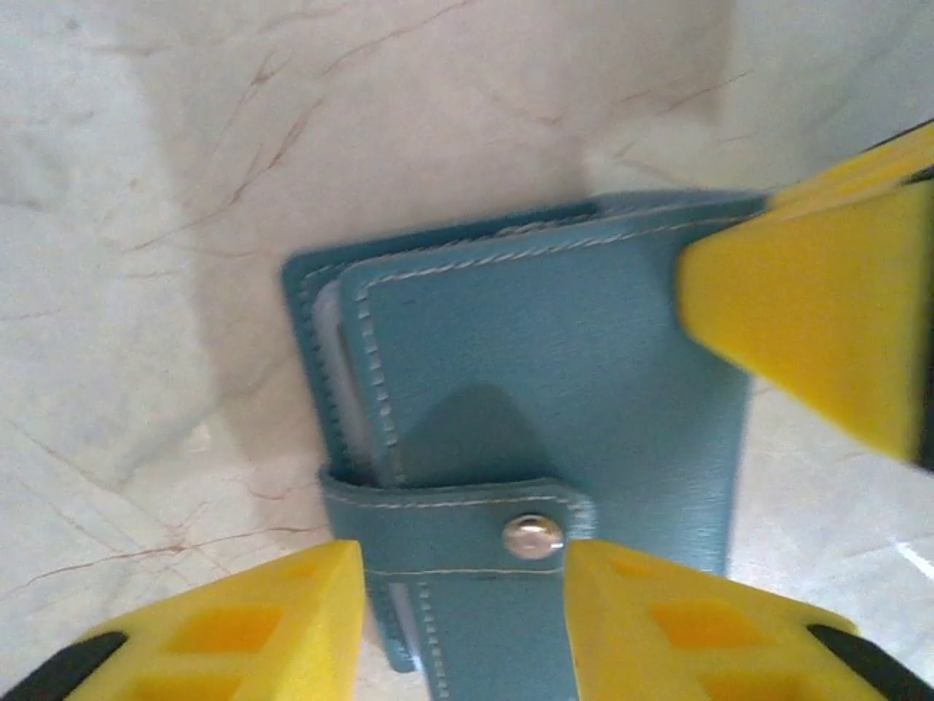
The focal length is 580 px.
Query: Which one, the metal stud seen at (x=533, y=536) or the credit cards seen at (x=337, y=384), is not the rightmost of the two? Answer in JSON.
Result: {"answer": "the credit cards"}
Query: In top-left-origin pixel coordinates, is the y of the metal stud seen at (x=533, y=536) minus the y of the credit cards seen at (x=337, y=384) negative or positive? Answer in JSON.
Result: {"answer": "positive"}
Query: If this photo were mirrored left-to-right, would the metal stud seen at (x=533, y=536) then appear to the left of the credit cards seen at (x=337, y=384)? Answer in JSON.
Result: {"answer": "yes"}
